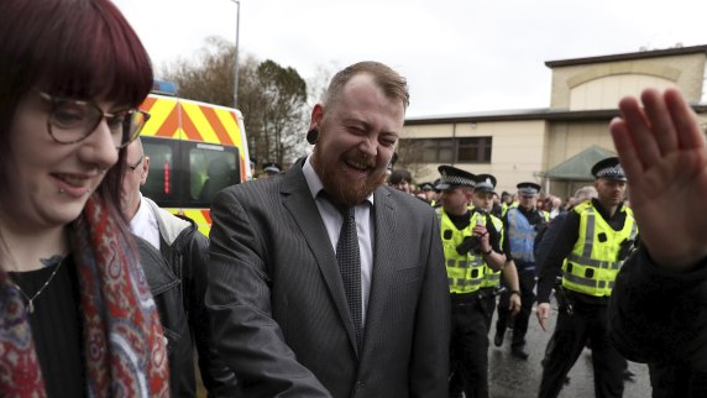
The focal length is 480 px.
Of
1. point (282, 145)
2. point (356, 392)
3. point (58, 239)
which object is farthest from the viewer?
point (282, 145)

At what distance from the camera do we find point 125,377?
41.3 inches

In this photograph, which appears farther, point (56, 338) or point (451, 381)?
point (451, 381)

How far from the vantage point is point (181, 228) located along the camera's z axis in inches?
83.6

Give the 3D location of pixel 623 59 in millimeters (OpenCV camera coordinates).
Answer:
(14144, -7280, 25070)

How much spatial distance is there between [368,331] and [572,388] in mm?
4059

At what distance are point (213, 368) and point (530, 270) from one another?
5526mm

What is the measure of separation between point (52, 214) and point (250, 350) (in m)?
0.61

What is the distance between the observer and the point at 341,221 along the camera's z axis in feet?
6.02

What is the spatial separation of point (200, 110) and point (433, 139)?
2474 cm

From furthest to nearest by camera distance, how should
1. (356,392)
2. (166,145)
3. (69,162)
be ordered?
(166,145) → (356,392) → (69,162)

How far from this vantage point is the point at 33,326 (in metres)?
1.02

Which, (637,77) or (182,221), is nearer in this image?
(182,221)

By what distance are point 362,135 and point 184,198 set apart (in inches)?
167

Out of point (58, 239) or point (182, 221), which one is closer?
point (58, 239)

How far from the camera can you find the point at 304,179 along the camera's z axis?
185 centimetres

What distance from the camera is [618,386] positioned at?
3553 millimetres

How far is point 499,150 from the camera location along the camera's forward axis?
2678cm

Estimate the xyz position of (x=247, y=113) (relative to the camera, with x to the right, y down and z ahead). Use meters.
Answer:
(-5.10, -4.15, 23.22)

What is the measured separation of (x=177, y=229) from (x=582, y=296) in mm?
3342

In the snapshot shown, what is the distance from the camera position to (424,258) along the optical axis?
1.91m

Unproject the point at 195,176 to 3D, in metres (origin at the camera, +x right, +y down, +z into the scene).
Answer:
(-1.83, -0.27, 5.59)

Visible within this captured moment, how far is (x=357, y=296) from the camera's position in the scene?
1705mm
